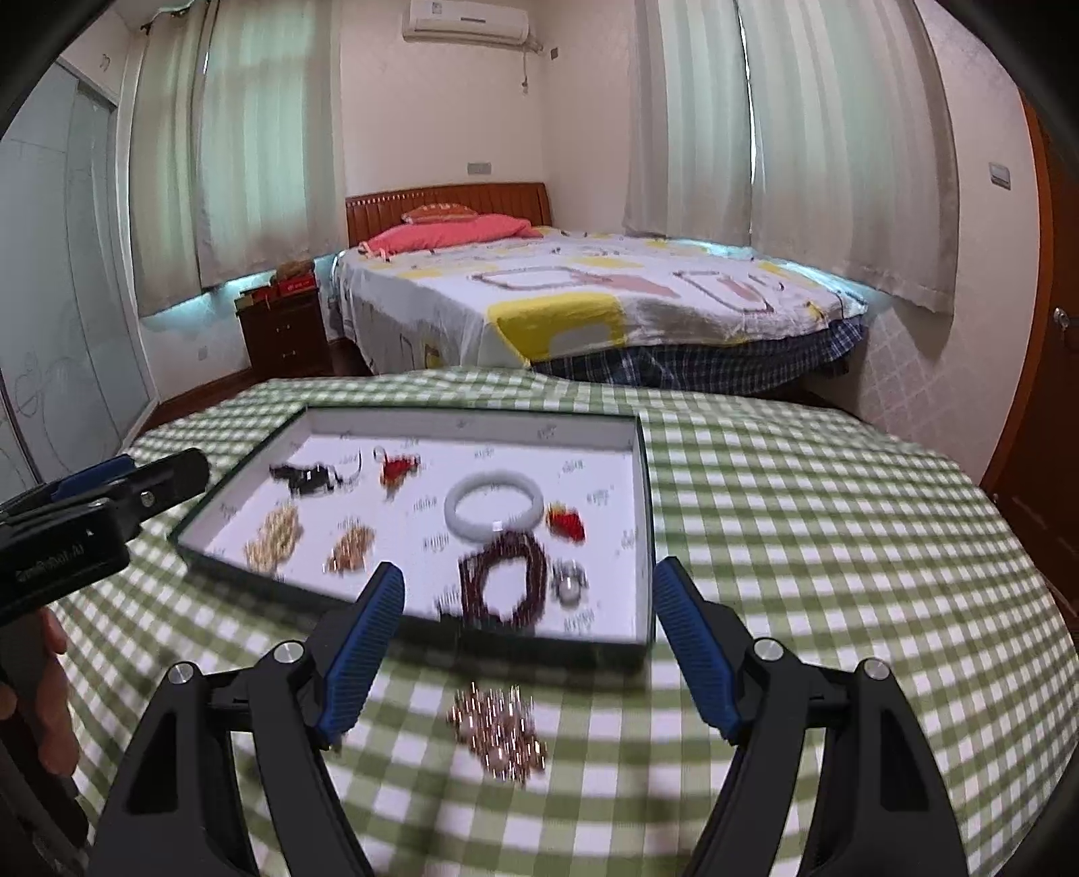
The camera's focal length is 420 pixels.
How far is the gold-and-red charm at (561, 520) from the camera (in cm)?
27.0
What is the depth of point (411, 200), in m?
2.040
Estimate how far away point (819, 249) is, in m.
1.056
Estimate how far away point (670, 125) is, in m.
1.315
